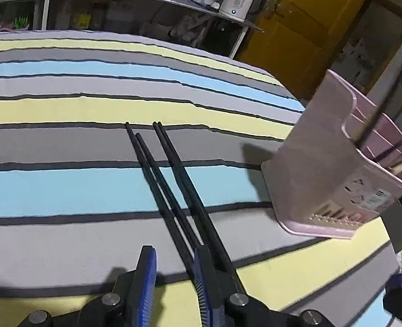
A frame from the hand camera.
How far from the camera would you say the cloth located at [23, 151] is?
16.8 cm.

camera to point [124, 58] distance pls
34.7 cm.

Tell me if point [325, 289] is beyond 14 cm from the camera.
Yes.

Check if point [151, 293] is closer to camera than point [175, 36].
Yes.

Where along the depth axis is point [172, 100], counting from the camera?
30.1 cm.

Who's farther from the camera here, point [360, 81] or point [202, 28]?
Point [360, 81].

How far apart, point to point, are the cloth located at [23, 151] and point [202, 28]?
148.1 cm.

